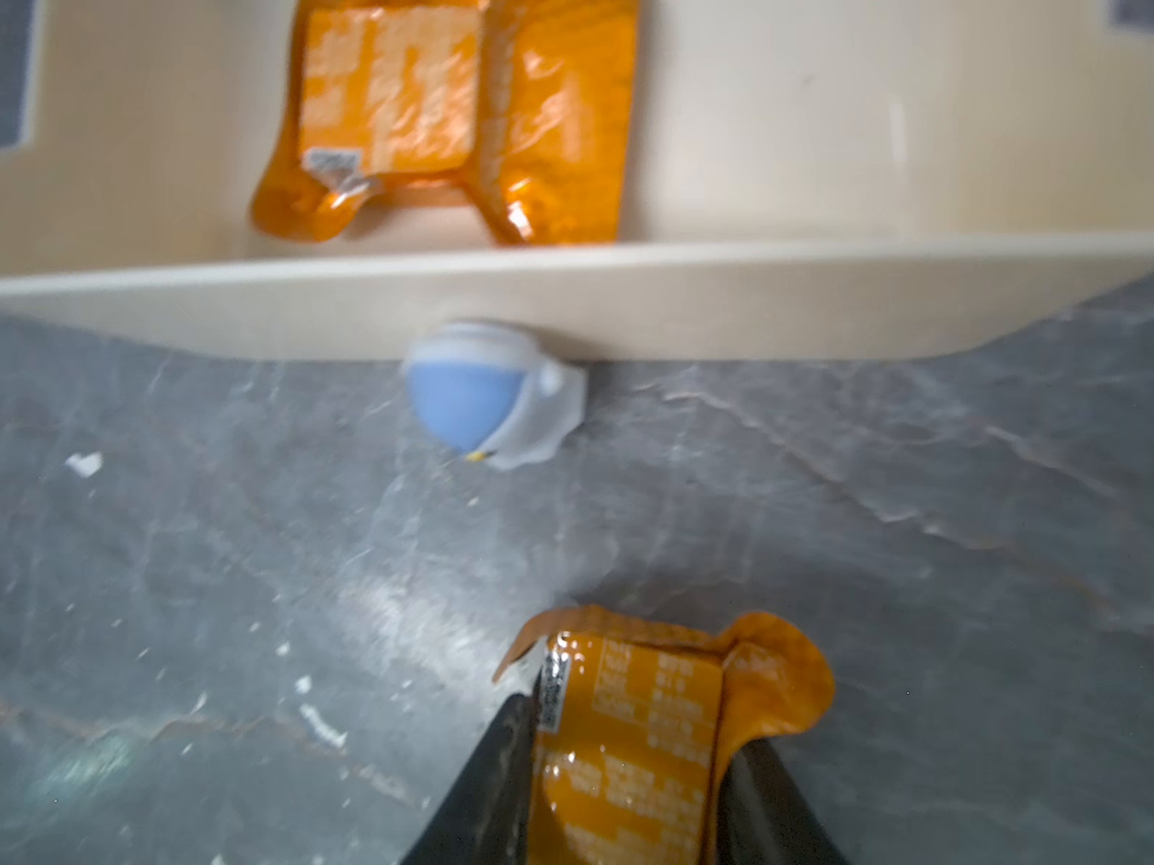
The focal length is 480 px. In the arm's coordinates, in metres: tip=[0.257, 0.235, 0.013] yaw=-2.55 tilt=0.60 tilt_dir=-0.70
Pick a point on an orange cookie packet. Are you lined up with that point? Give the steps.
Orange cookie packet: pixel (450, 100)
Spot straight below the gripper: (624, 706)
Offset right in the image ~ -0.033 m
Offset up in the image ~ 0.114 m
Image right, in the arm's axes = (cos(yaw), sin(yaw)) = (cos(-2.55), sin(-2.55)) = (-0.830, -0.558)
Image up, in the arm's axes = (-sin(yaw), cos(yaw)) = (0.558, -0.830)
Move = offset right * image right + offset up * image up = -0.033 * (-0.830, -0.558) + 0.114 * (0.558, -0.830) = (0.091, -0.076) m
Goal = tip + move = (0.257, 0.235) + (0.091, -0.076) = (0.348, 0.159) m
Distance to move = sqrt(0.091**2 + (-0.076)**2) = 0.119 m
Lined up (within 0.02 m)? 0.119 >= 0.02, so no
